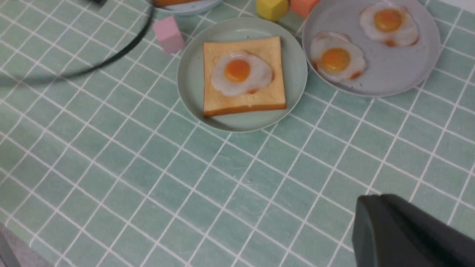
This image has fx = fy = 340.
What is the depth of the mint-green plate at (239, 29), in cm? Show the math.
Actual span ≈ 19.7 cm
Edges: (177, 74), (307, 74)
Span in pixels = 307 − 177 = 130 px
Depth = focal length × actual span / span in pixels = 340 × 19.7 / 130 = 51.5 cm
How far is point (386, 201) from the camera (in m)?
0.102
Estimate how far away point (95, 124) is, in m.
0.522
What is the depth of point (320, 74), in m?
0.493
